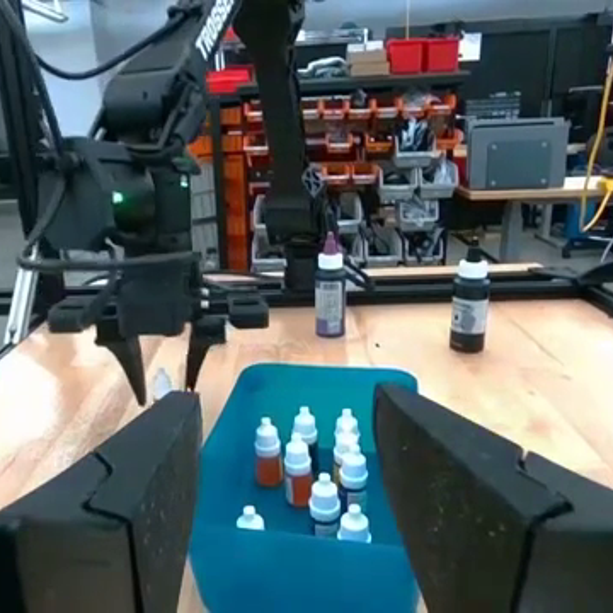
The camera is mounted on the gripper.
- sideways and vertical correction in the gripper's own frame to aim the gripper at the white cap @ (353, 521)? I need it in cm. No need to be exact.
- 6 cm to the right and 18 cm down.
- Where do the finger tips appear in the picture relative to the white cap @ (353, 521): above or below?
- Above.
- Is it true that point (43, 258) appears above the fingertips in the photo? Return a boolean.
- True.
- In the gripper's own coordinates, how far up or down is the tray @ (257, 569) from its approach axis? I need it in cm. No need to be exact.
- 16 cm down.
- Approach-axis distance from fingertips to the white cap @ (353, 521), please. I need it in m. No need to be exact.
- Approx. 0.17 m.
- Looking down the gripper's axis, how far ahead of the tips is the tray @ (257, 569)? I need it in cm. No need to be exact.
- Approx. 12 cm.
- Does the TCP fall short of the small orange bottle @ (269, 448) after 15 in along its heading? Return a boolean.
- False
